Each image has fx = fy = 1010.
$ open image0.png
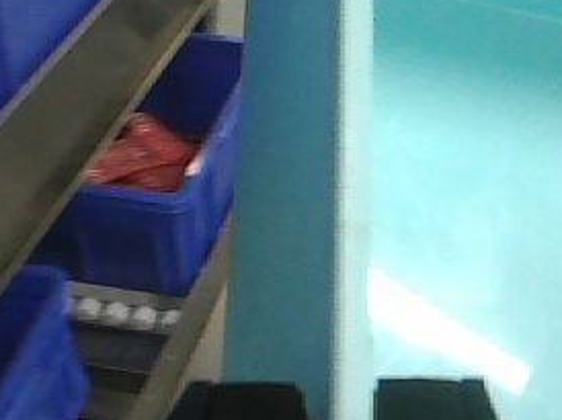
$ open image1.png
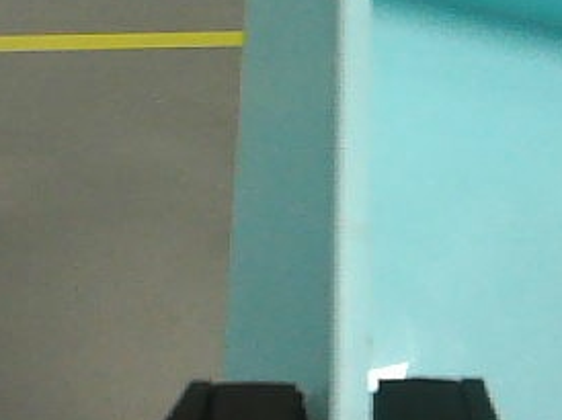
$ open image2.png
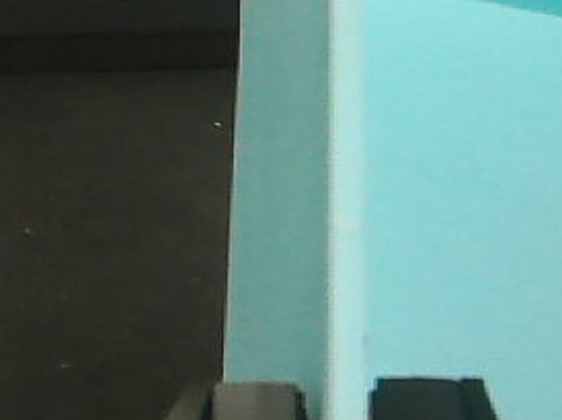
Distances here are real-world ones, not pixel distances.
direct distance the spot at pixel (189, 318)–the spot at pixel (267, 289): 49.3 cm.
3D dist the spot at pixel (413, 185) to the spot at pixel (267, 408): 11.9 cm.
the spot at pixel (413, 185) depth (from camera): 21.4 cm.
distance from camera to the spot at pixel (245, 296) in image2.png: 17.5 cm.
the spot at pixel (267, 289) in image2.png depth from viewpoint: 14.8 cm.
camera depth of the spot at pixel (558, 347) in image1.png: 20.8 cm.
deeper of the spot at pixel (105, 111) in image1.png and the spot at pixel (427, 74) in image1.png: The spot at pixel (105, 111) in image1.png.
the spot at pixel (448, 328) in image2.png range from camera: 20.4 cm.
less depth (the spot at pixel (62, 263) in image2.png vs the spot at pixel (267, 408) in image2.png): The spot at pixel (267, 408) in image2.png.
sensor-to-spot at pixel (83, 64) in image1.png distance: 202.0 cm.
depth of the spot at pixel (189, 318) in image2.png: 63.5 cm.
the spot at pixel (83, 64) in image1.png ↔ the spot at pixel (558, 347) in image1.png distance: 189.4 cm.
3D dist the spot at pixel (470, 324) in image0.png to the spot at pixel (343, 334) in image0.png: 10.7 cm.
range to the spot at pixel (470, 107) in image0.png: 23.3 cm.
